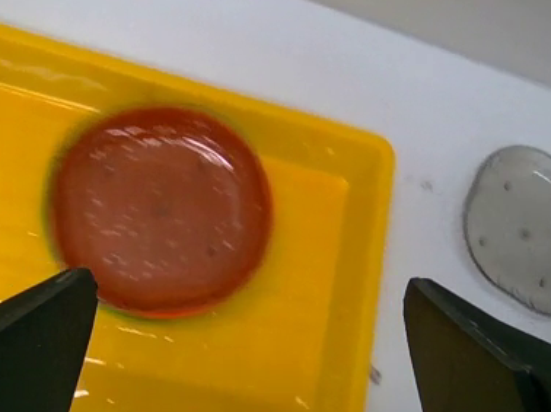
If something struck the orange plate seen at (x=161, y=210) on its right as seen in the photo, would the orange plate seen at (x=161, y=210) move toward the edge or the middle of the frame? the edge
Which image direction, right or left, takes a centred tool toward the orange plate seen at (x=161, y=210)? left
